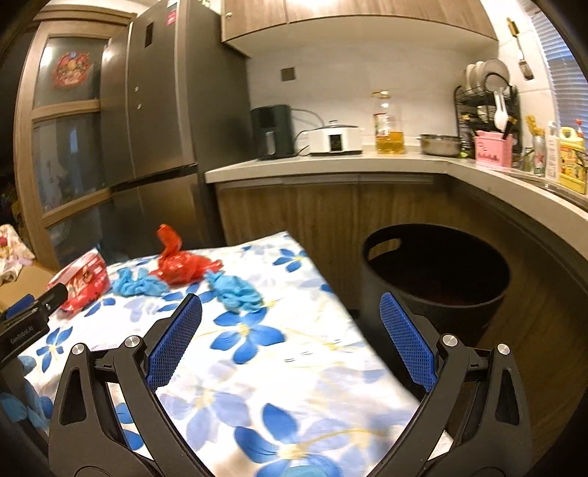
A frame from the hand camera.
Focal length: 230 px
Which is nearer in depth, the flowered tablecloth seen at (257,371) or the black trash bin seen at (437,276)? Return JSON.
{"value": "flowered tablecloth"}
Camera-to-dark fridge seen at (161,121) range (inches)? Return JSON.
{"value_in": 28.7}
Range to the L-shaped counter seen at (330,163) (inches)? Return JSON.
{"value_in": 29.9}
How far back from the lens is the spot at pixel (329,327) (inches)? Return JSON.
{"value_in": 10.5}
